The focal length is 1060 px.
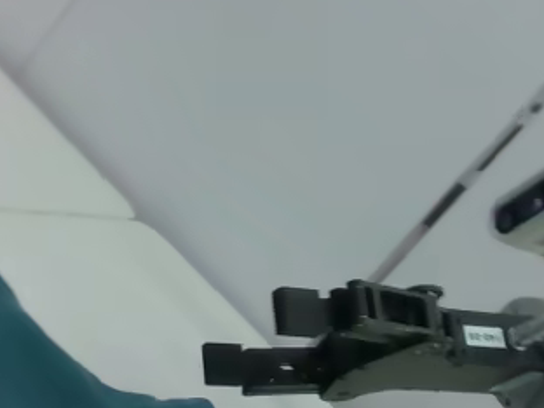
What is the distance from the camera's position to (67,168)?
2.969 ft

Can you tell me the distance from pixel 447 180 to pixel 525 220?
0.304 metres

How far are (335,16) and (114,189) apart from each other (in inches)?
9.83

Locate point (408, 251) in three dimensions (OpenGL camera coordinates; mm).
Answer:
(113, -40, -888)

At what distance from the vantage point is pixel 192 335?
79.3 centimetres

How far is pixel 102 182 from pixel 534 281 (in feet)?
1.238

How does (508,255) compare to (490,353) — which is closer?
(490,353)

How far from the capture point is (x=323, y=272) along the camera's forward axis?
0.909 m

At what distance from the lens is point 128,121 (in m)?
0.969

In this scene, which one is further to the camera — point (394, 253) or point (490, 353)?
point (394, 253)

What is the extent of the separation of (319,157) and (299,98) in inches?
2.14

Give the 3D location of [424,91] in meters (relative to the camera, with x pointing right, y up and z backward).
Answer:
(0.124, 0.092, -0.884)

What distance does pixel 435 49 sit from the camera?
0.881 meters

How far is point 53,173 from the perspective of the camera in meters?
0.869

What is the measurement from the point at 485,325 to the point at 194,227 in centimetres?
46.4

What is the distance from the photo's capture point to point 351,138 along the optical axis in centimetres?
90.2

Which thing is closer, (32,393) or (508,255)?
(32,393)

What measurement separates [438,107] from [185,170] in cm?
22.9

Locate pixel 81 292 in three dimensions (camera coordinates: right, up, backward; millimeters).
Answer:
(-129, -60, -710)

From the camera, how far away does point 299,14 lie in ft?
3.009

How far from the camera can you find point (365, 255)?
89.8 centimetres
